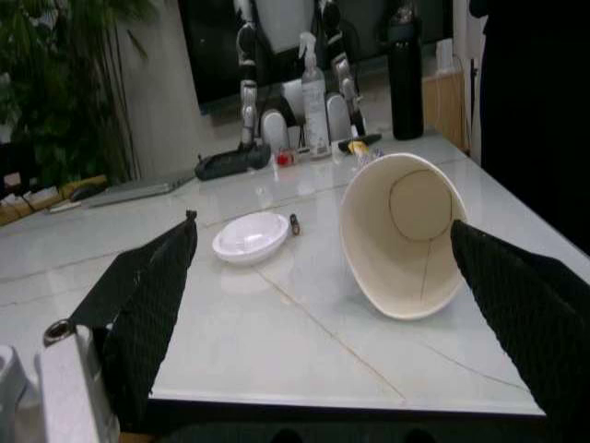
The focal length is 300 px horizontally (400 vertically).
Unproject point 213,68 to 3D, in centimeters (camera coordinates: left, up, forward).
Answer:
(64.7, 94.3, 240.5)

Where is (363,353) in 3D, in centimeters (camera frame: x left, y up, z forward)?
(-4.6, -6.4, 19.4)

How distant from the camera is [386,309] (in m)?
0.217

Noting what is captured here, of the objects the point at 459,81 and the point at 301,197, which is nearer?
the point at 301,197

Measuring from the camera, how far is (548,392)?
3.04 inches

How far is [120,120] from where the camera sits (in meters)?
2.796

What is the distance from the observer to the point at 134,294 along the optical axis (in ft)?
0.257

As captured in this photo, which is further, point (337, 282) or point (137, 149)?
point (137, 149)

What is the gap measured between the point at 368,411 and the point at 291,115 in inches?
37.85

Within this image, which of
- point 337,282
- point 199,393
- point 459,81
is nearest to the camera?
point 199,393

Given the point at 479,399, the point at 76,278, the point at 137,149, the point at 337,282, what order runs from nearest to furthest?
the point at 479,399 < the point at 337,282 < the point at 76,278 < the point at 137,149

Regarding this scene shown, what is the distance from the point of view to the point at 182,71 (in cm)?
259.5

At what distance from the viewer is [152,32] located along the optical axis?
255.2 cm

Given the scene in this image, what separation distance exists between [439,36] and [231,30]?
1.505 m

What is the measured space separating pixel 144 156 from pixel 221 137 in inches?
33.55

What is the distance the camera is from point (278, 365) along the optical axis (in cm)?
20.3

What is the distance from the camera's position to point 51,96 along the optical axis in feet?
7.453

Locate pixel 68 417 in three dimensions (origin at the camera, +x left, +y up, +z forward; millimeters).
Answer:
(42, -27, 55)

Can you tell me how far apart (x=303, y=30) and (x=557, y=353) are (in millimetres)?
1039

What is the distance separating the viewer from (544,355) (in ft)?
0.253

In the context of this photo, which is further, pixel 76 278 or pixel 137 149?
pixel 137 149

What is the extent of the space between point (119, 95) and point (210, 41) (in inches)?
39.81

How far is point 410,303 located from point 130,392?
0.194m
